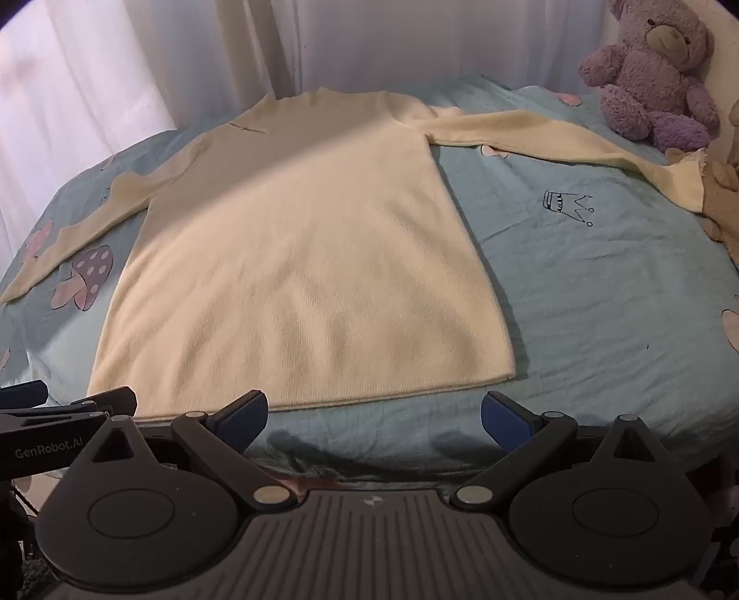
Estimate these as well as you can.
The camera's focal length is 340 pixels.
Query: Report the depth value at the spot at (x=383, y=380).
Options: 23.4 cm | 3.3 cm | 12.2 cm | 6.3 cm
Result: 23.4 cm
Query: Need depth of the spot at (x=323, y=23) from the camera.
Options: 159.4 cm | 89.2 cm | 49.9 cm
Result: 49.9 cm
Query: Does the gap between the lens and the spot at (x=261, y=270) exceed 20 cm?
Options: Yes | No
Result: Yes
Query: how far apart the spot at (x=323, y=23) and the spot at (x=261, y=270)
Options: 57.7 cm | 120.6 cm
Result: 57.7 cm
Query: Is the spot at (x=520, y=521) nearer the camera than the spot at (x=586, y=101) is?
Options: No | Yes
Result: Yes
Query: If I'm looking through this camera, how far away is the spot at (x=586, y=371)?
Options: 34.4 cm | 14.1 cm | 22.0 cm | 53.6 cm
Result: 22.0 cm
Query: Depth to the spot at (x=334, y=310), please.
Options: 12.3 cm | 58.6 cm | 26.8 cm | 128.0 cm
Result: 26.8 cm
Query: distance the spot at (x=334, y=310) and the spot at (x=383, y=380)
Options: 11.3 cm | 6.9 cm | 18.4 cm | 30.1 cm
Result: 6.9 cm
